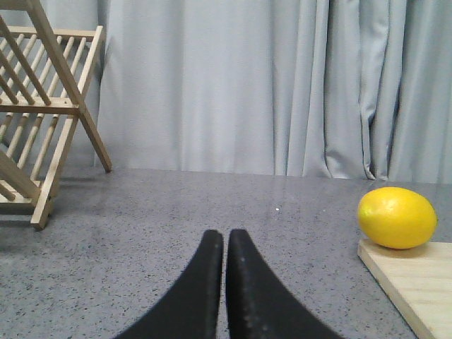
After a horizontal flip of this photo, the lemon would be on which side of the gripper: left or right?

left

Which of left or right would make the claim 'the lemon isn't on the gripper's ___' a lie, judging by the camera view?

right

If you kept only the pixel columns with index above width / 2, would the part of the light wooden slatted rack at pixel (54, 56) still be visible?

no

